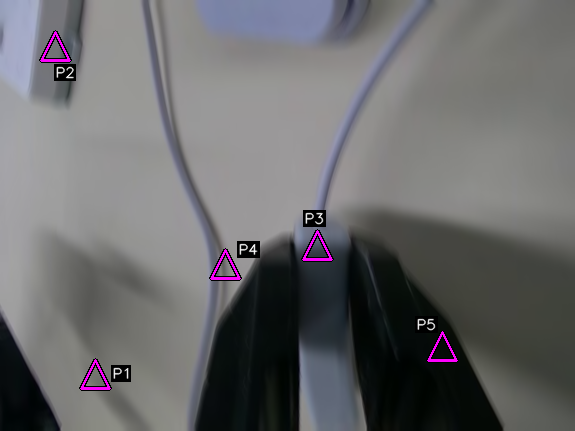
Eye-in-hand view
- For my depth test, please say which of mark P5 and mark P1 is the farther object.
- Mark P1
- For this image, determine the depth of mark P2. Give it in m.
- 0.275 m
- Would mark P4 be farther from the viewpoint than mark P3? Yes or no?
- Yes
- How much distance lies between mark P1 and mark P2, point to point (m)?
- 0.261 m
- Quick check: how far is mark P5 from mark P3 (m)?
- 0.034 m
